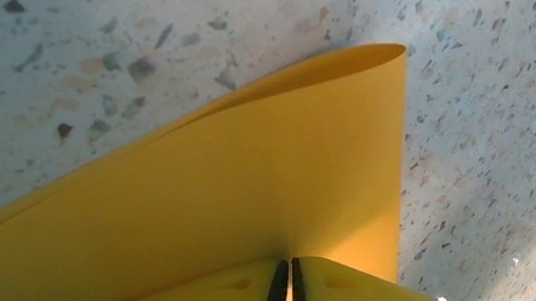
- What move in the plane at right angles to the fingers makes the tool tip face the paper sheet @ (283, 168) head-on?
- Left 1 millimetre, up 28 millimetres.
